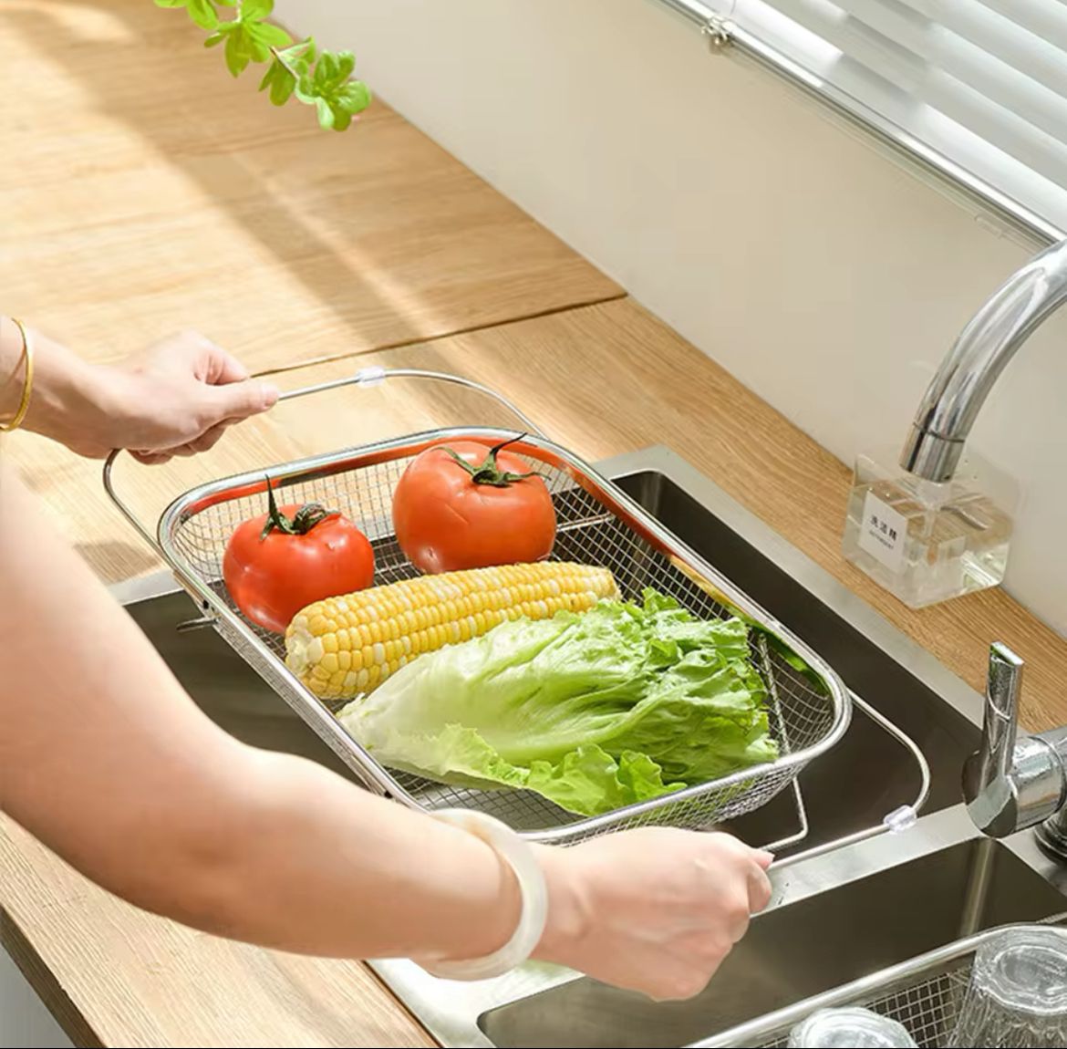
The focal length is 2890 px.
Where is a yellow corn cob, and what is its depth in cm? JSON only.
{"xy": [426, 619], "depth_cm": 140.4}
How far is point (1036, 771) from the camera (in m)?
1.300
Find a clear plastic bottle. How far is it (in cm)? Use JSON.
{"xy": [929, 529], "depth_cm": 147.6}
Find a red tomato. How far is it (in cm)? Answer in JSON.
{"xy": [471, 509], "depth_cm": 145.4}
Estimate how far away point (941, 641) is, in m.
1.467
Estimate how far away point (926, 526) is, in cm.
147.6
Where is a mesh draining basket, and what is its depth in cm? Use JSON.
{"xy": [575, 541], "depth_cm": 152.9}
